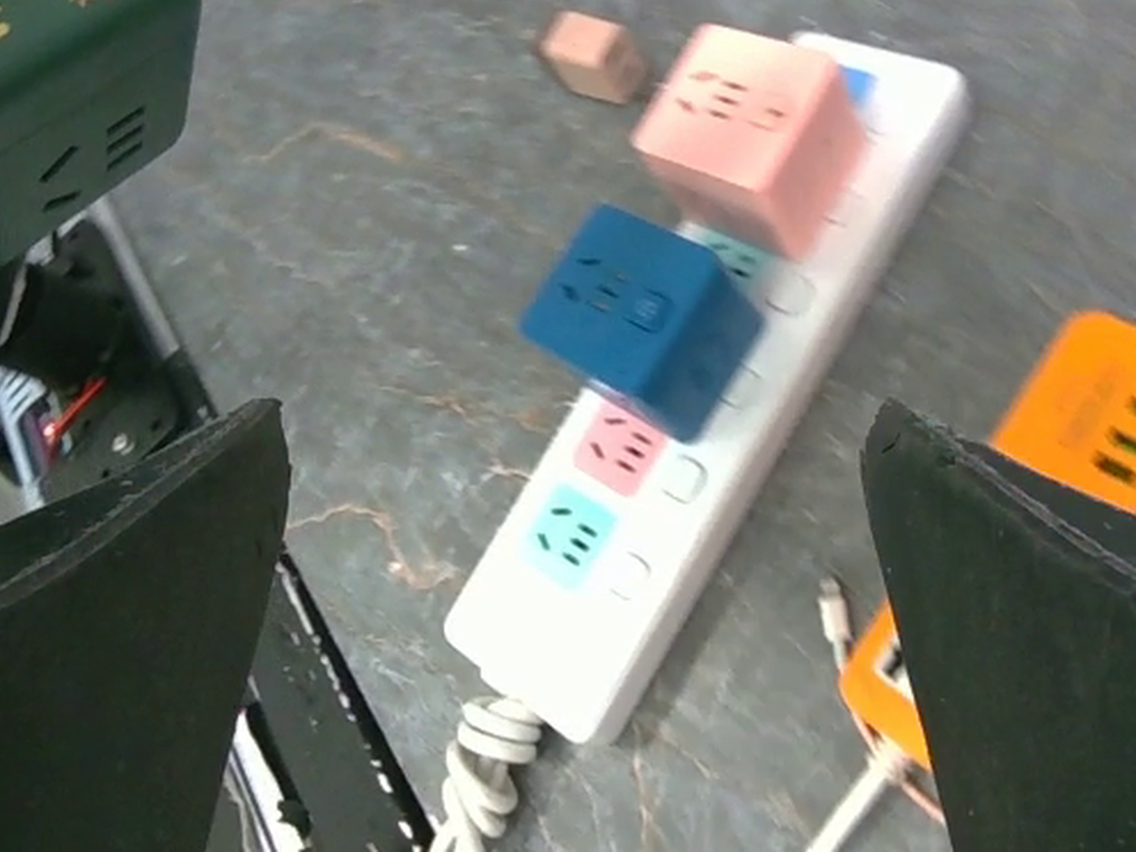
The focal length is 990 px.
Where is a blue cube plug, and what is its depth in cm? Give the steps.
Location: (642, 312)
Opposite edges: (561, 259), (736, 373)
Size in the image = √((736 − 561)² + (373 − 259)²) = 209 px
Physical size ≈ 7.8 cm
Distance from the camera = focal length × physical size ÷ size in the image = 990 × 7.8 ÷ 209 = 36.9 cm
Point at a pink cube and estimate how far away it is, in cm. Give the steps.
Location: (750, 136)
Opposite edges: (662, 88), (846, 181)
Size in the image = √((846 − 662)² + (181 − 88)²) = 206 px
Physical size ≈ 8.0 cm
Distance from the camera = focal length × physical size ÷ size in the image = 990 × 8.0 ÷ 206 = 38.4 cm
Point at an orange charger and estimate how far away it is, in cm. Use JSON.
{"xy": [1100, 427], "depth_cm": 32.2}
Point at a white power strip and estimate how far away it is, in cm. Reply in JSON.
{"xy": [566, 628], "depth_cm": 37.6}
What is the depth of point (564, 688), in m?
0.37
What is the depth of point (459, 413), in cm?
47.2
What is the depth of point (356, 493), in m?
0.48
